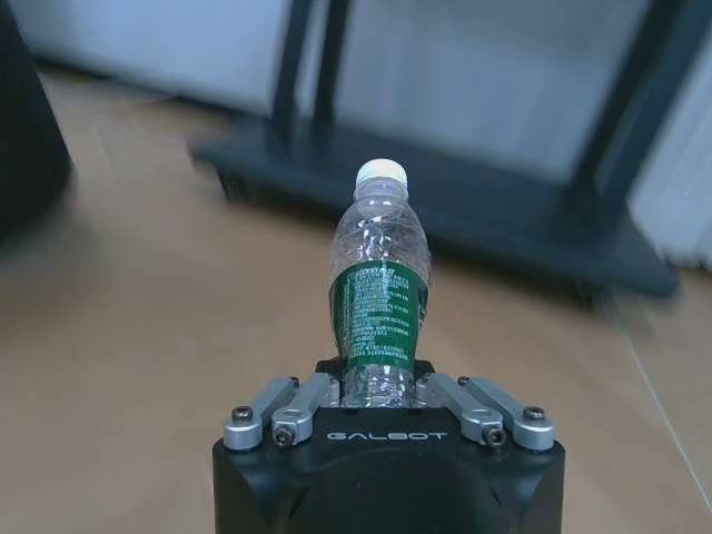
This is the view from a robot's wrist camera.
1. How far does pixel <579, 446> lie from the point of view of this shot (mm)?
~393 mm
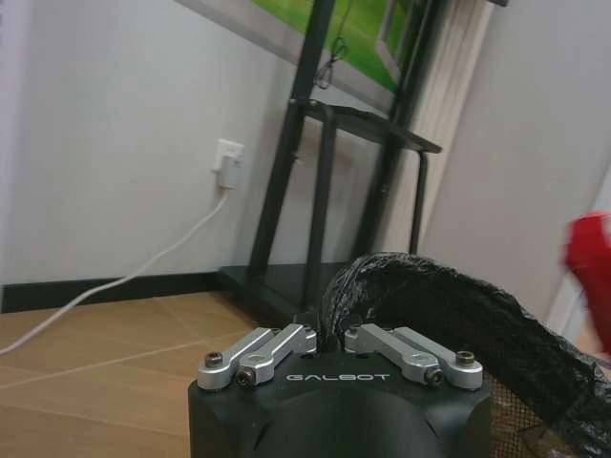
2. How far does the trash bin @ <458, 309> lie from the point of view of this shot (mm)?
~277 mm
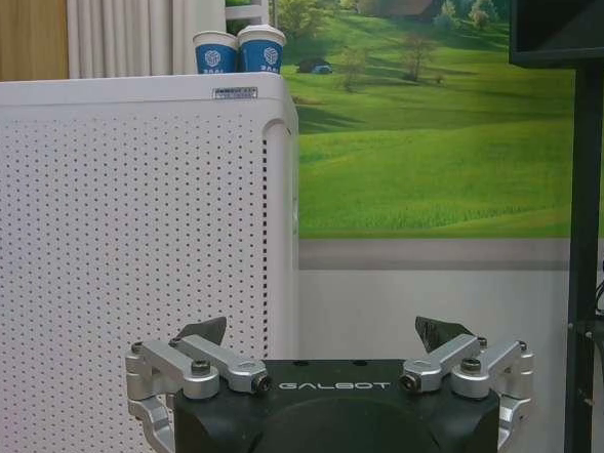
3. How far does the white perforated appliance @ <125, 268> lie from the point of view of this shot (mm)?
~639 mm
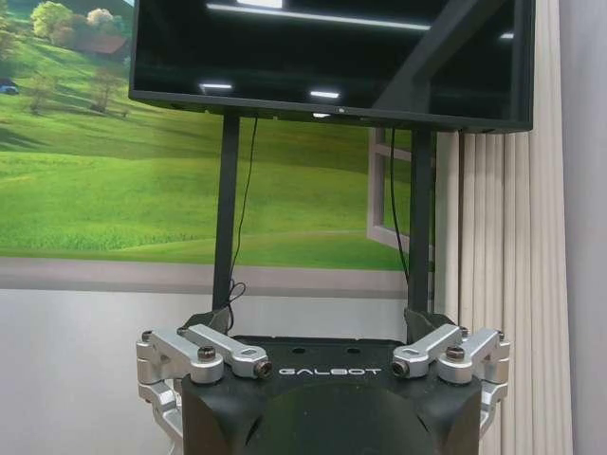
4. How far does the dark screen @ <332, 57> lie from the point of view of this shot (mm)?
~855 mm
